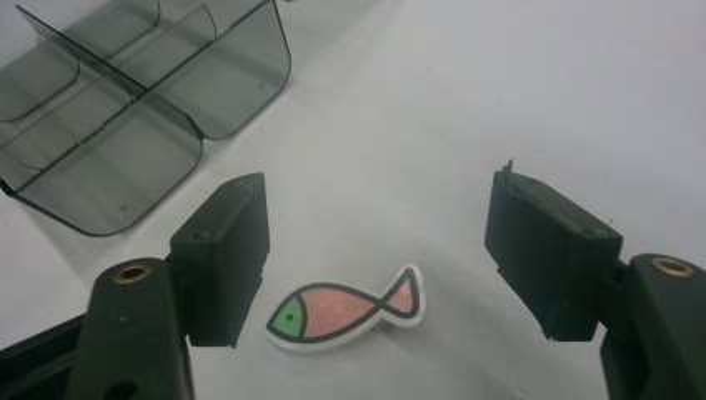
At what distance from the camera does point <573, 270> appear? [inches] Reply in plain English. The distance between the lens and point <573, 270> is 2.7 inches.
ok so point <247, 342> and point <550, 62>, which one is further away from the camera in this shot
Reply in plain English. Between point <247, 342> and point <550, 62>, the object deeper in the scene is point <550, 62>.
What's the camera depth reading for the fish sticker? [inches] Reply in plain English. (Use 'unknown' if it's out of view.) The depth at the fish sticker is 4.7 inches.
